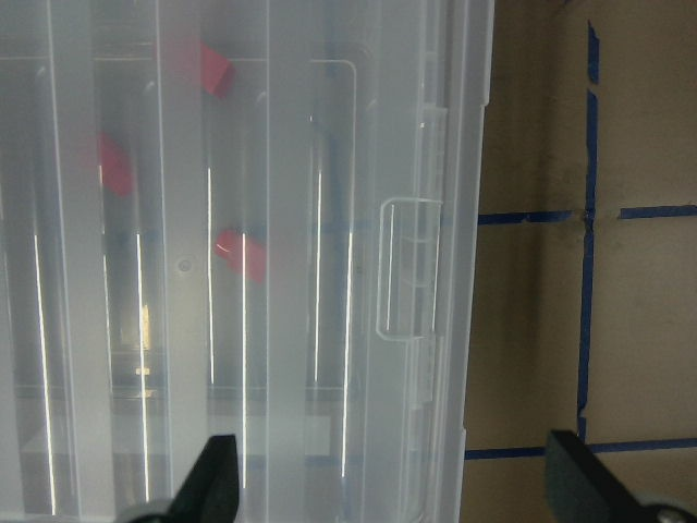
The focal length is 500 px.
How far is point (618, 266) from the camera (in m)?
0.49
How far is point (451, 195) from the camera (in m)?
0.30
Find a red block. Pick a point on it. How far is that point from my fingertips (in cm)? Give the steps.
Where the fingertips would meet: pixel (389, 447), depth ~ 16.0 cm
Red block: pixel (245, 244), depth ~ 30.6 cm
Ahead = object depth - fingertip depth = 30.6 - 16.0 = 14.6 cm
Right of the fingertips ~ -7.7 cm
Down from the fingertips ~ -6.8 cm
Total distance = sqrt(ahead**2 + right**2 + down**2) = sqrt(14.6**2 + (-7.7)**2 + (-6.8)**2) = 17.9 cm
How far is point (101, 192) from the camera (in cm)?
30.1
